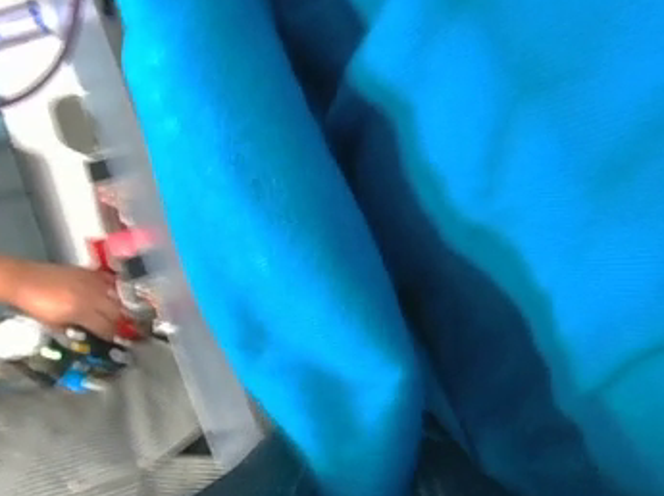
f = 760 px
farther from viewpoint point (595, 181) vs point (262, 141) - Point (262, 141).
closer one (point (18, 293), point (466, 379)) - Point (466, 379).
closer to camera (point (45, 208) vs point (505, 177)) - Point (505, 177).
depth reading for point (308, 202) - 11 centimetres.
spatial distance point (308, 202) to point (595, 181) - 4 centimetres.
